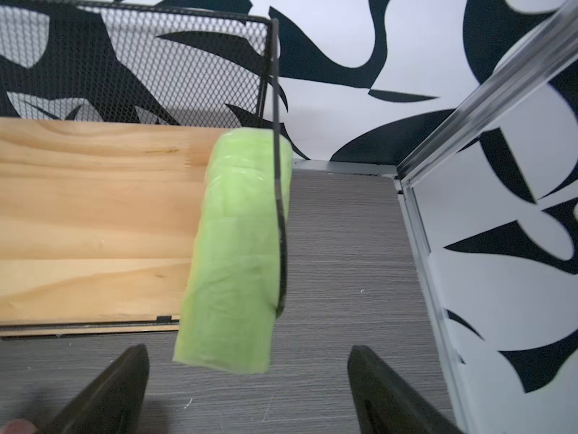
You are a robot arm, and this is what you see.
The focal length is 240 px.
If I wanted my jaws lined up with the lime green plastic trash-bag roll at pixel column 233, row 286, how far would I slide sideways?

0.011 metres to the left

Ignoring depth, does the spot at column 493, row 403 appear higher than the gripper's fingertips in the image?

no

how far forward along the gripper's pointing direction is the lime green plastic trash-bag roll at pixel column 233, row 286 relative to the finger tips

approx. 0.031 metres

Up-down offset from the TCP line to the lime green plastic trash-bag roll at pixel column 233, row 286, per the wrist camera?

0.006 metres up

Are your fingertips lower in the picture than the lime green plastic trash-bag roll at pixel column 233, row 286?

yes

